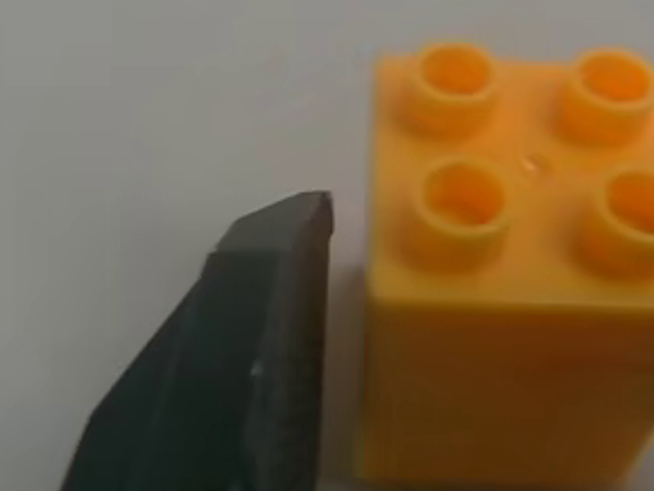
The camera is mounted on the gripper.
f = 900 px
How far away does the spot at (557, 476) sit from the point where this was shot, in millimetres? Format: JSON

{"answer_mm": 95}

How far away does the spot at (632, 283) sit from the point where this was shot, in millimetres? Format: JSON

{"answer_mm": 76}

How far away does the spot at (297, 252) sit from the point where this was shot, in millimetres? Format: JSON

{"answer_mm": 80}

